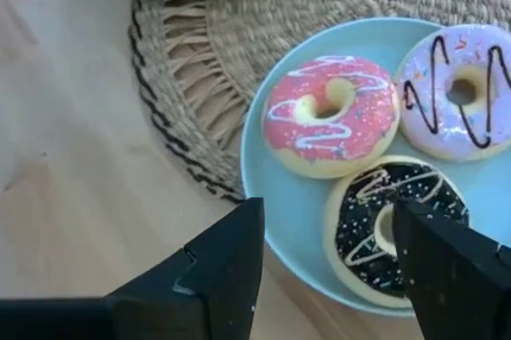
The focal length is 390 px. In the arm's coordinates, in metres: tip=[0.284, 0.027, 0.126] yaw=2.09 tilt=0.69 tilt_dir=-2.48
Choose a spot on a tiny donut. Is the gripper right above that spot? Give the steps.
Tiny donut: at (401, 177)
Where the gripper would land: (342, 248)
Error right in the picture ~ 0.033 m
Error up in the picture ~ 0.038 m
Picture right, in the arm's axes = (cos(yaw), sin(yaw)) = (cos(2.09), sin(2.09)) = (-0.496, 0.868)
Picture up, in the arm's axes = (-sin(yaw), cos(yaw)) = (-0.868, -0.496)
Move = error right * picture right + error up * picture up = 0.033 * (-0.496, 0.868) + 0.038 * (-0.868, -0.496) = (-0.049, 0.010) m
Goal = tip + move = (0.284, 0.027) + (-0.049, 0.010) = (0.235, 0.037) m
Length of the move = sqrt((-0.049)**2 + 0.010**2) = 0.050 m
Lined up (within 0.02 m)? 0.050 >= 0.02, so no
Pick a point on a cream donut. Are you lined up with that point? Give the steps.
Cream donut: at (470, 70)
Where the gripper would land: (342, 248)
Error right in the picture ~ 0.077 m
Error up in the picture ~ 0.100 m
Picture right, in the arm's axes = (cos(yaw), sin(yaw)) = (cos(2.09), sin(2.09)) = (-0.496, 0.868)
Picture up, in the arm's axes = (-sin(yaw), cos(yaw)) = (-0.868, -0.496)
Move = error right * picture right + error up * picture up = 0.077 * (-0.496, 0.868) + 0.100 * (-0.868, -0.496) = (-0.125, 0.017) m
Goal = tip + move = (0.284, 0.027) + (-0.125, 0.017) = (0.159, 0.044) m
Length of the move = sqrt((-0.125)**2 + 0.017**2) = 0.126 m
Lined up (within 0.02 m)? 0.126 >= 0.02, so no
